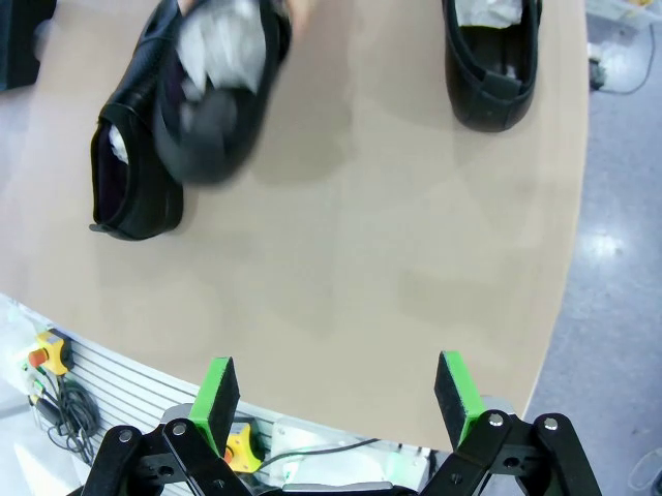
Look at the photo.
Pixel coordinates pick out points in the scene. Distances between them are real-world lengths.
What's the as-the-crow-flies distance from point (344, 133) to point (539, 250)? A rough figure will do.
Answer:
Approx. 203 mm.
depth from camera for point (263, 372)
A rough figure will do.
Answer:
Approx. 387 mm.
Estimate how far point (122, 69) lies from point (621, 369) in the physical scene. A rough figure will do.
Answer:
Approx. 1640 mm.
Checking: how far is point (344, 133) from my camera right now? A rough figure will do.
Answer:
Approx. 325 mm.
